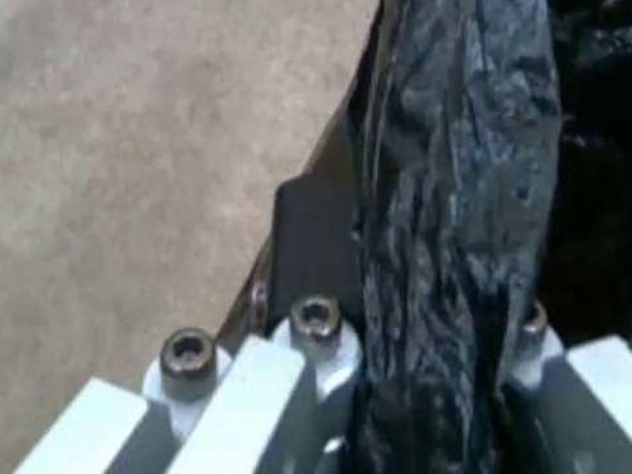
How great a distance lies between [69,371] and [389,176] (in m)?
0.357

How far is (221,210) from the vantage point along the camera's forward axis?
503mm

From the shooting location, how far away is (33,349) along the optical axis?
409 millimetres

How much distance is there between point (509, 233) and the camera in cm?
9.7

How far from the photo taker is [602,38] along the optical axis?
0.605 feet

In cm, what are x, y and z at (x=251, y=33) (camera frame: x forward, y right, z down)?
(61.4, -6.3, -15.0)

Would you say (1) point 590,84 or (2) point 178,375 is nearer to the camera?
(2) point 178,375

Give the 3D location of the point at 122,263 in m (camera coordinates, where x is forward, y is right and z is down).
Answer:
(0.456, -0.138, 0.013)

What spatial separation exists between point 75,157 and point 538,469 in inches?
17.83

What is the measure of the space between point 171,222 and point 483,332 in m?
0.413

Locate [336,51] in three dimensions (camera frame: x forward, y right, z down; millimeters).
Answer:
(632, 20, -140)

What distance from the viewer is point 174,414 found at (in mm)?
92

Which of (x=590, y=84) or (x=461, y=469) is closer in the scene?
(x=461, y=469)

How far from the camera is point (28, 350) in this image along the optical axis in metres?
0.409

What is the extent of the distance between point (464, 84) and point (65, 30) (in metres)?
0.521

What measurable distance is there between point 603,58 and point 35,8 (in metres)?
0.504

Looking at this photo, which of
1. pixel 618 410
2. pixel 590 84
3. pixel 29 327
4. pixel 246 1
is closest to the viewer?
pixel 618 410

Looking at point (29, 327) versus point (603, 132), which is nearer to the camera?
point (603, 132)

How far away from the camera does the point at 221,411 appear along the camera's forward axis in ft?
0.267

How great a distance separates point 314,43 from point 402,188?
1.794 ft

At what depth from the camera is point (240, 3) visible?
628 mm

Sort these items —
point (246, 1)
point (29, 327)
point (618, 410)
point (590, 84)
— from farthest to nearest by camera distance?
point (246, 1)
point (29, 327)
point (590, 84)
point (618, 410)

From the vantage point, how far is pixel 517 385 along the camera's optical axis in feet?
0.316
